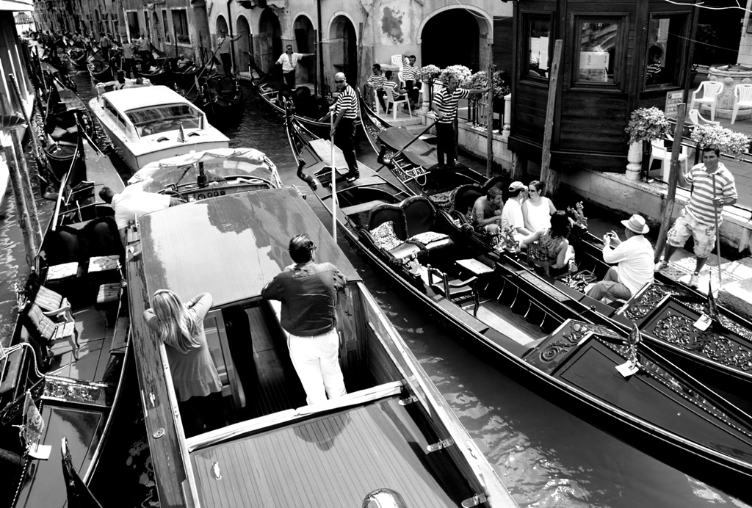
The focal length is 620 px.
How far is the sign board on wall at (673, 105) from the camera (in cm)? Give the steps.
Edges: (675, 90), (671, 117)
True size ≈ 28.8 cm
Apparent size = √((675 - 671)² + (117 - 90)²) = 27 px
Depth = focal length × true size / apparent size = 620 × 28.8 / 27 = 661.3 cm
